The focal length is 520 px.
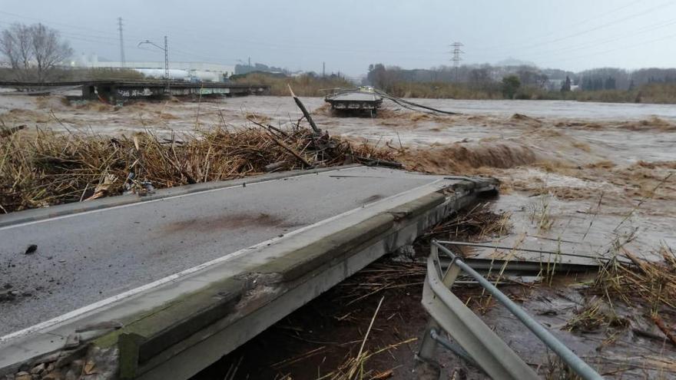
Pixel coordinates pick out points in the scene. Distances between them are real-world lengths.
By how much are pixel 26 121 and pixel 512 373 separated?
21130 millimetres

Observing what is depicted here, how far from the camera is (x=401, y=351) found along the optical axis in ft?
12.0

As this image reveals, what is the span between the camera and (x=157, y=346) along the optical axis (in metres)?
2.13

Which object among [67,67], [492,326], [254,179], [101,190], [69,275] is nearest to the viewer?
[69,275]

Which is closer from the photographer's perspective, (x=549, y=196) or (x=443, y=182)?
(x=443, y=182)

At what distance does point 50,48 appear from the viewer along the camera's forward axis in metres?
60.9

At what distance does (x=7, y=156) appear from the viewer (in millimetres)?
5871

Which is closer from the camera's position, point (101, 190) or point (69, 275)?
point (69, 275)

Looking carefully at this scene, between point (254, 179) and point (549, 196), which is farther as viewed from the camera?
point (549, 196)

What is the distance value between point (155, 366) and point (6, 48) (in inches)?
2725

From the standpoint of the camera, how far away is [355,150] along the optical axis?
9.48m

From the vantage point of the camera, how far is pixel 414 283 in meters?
4.74

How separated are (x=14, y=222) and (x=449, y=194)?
14.8 feet

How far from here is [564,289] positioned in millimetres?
4805

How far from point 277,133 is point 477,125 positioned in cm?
1562

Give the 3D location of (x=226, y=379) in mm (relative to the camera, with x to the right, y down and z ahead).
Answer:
(-688, 1168, 3176)

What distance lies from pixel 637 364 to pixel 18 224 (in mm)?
4809

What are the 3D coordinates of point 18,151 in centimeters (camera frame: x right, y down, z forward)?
(-377, -45, 610)

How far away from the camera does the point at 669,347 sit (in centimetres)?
373

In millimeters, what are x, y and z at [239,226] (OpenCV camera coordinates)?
(-819, 306, 4281)

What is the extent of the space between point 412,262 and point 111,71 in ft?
205

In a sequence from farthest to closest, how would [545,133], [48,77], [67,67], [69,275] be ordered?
[67,67]
[48,77]
[545,133]
[69,275]

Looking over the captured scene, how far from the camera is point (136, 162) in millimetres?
6434
